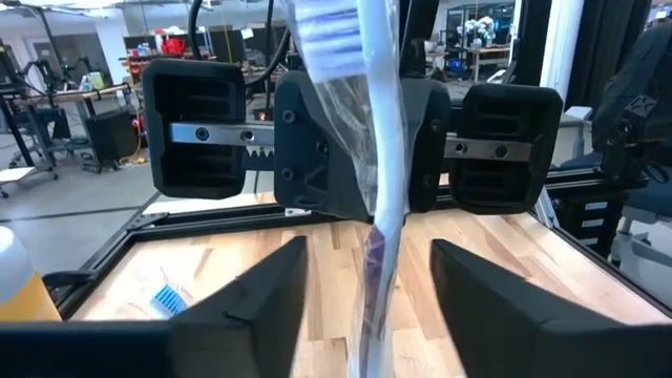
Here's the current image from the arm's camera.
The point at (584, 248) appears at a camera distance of 51.0 centimeters.
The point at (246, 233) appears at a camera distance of 64.6 centimeters.
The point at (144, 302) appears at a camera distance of 47.2 centimeters.
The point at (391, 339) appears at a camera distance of 38.6 centimeters.
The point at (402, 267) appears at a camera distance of 51.1 centimeters.
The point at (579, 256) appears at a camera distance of 49.5 centimeters.
